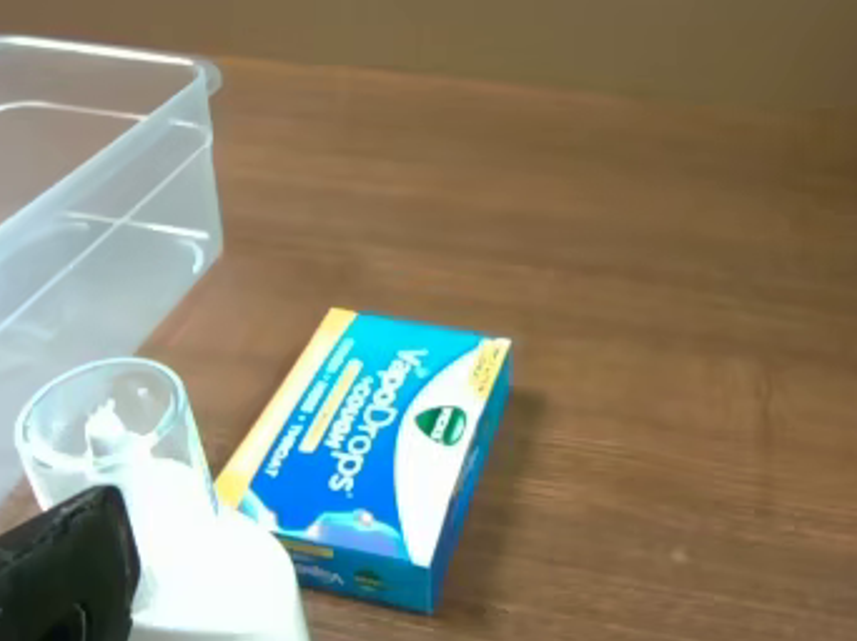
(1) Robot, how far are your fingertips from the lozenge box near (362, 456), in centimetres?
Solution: 20.3
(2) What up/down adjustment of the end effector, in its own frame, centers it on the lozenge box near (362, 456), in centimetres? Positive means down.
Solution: 11.7
